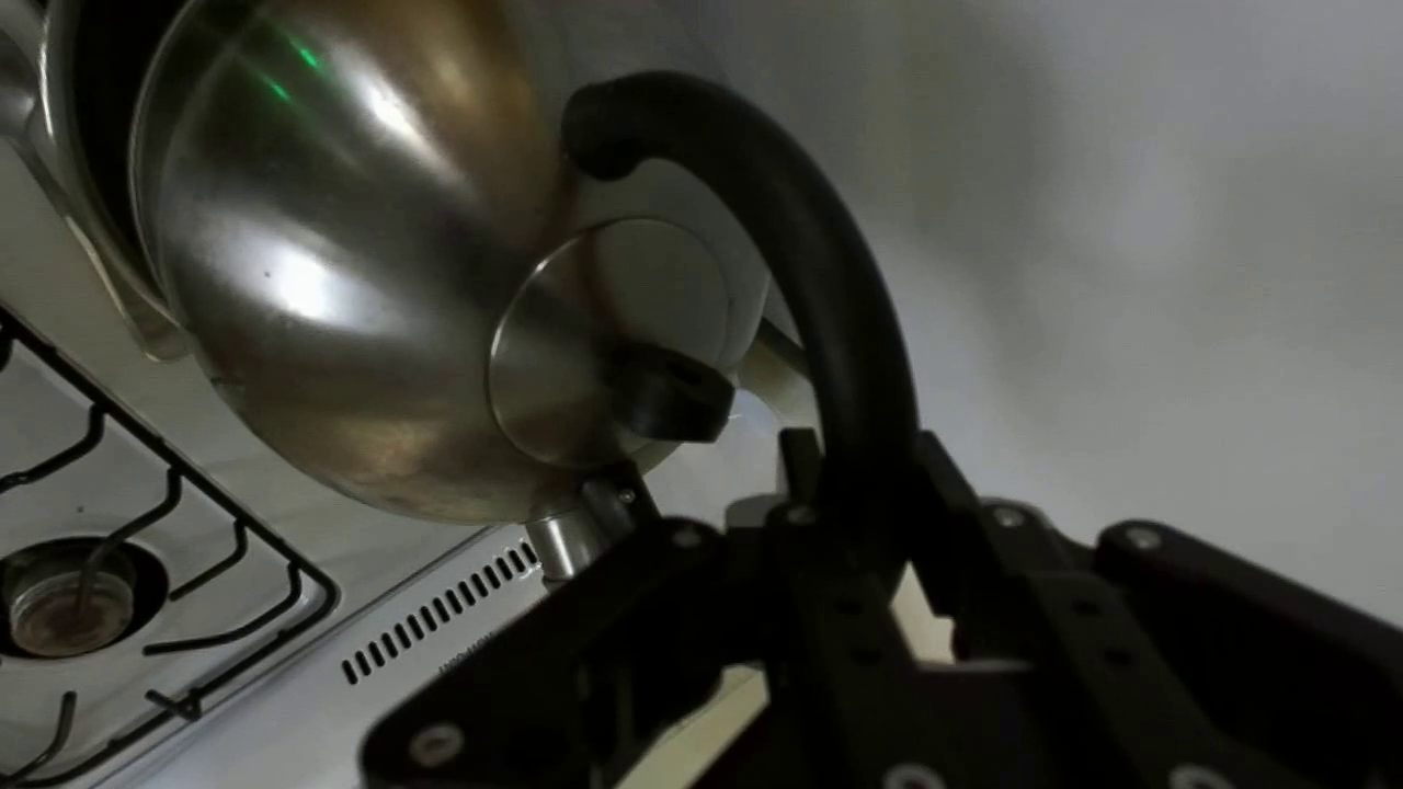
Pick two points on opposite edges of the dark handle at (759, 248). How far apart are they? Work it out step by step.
True size ≈ 8.9 cm
Edges: (629, 76), (911, 450)
Apparent size = sqrt((911 - 629)^2 + (450 - 76)^2) = 468 px
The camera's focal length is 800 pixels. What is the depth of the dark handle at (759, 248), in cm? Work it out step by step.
Distance from the camera = focal length * true size / apparent size = 800 * 8.9 / 468 = 15.2 cm
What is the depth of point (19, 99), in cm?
32.9
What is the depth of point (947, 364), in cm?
56.5
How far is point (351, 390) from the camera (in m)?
0.182
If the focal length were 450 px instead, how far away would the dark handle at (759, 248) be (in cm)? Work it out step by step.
Distance from the camera = focal length * true size / apparent size = 450 * 8.9 / 468 = 8.6 cm
